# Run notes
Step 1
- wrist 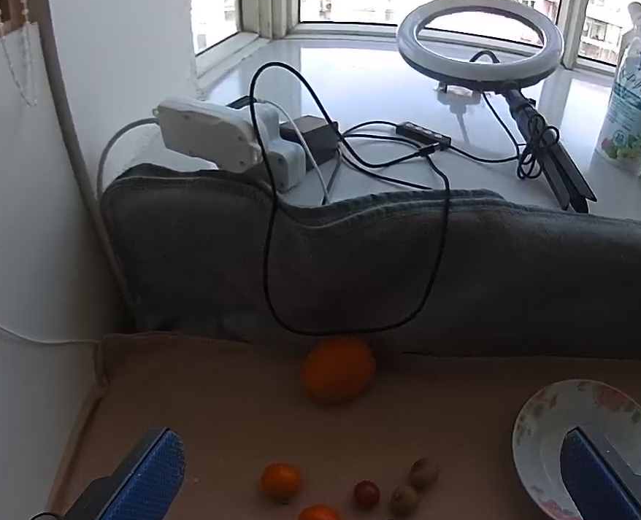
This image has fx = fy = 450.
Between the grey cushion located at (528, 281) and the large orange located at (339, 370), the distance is 198 mm.
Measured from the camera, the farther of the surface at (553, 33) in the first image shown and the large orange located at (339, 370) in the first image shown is the surface at (553, 33) in the first image shown.
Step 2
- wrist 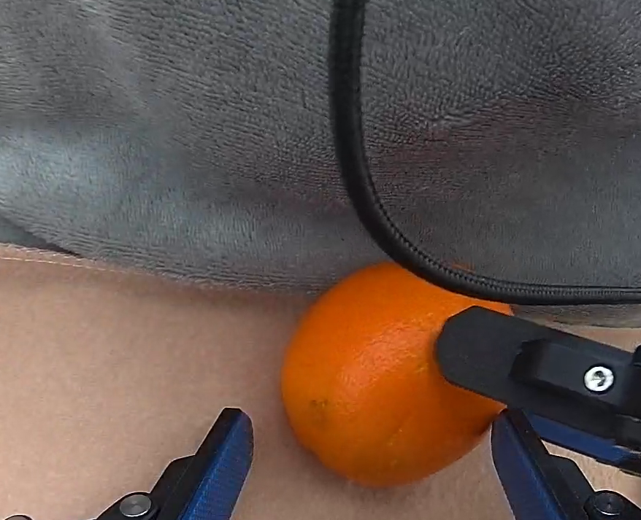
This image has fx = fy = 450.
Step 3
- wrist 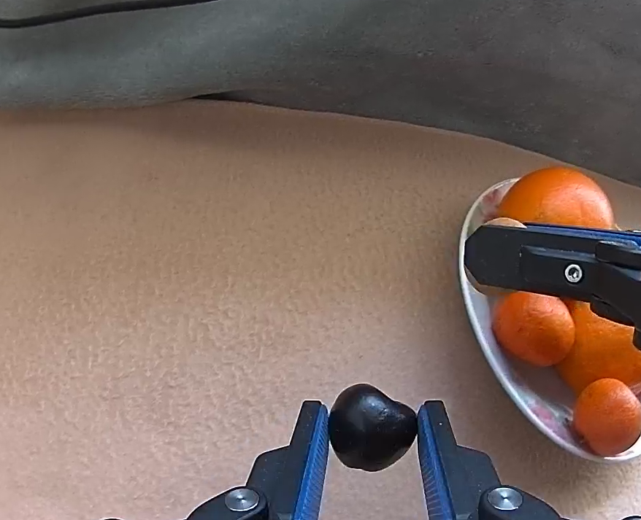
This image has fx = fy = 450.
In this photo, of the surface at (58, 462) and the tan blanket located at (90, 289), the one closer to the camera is the surface at (58, 462).
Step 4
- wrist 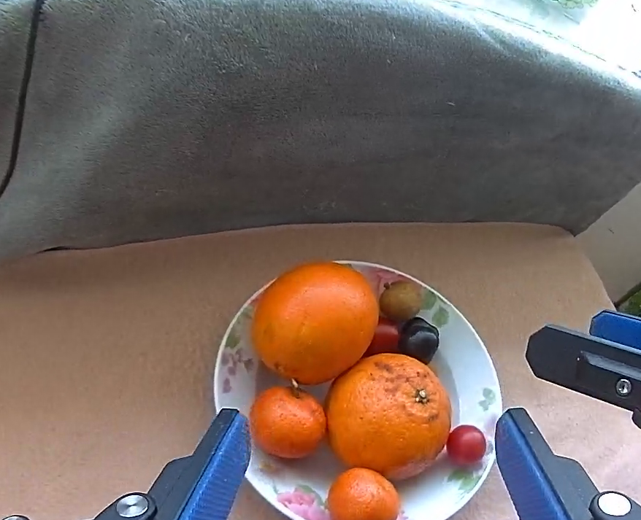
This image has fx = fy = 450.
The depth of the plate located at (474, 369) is 292 mm.
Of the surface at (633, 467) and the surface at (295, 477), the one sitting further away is the surface at (633, 467).
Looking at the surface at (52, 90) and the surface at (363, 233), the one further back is the surface at (363, 233).
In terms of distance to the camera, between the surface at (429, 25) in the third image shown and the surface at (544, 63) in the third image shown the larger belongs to the surface at (544, 63) in the third image shown.
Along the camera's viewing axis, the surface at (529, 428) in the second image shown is 93 mm out.
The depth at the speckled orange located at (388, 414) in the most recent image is 222 mm.
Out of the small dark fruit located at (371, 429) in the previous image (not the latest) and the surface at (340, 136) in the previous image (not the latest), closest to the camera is the small dark fruit located at (371, 429) in the previous image (not the latest).
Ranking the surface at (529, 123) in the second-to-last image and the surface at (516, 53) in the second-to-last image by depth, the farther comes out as the surface at (529, 123) in the second-to-last image.
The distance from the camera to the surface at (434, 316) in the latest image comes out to 312 mm.
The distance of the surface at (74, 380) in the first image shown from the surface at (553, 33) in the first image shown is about 767 mm.
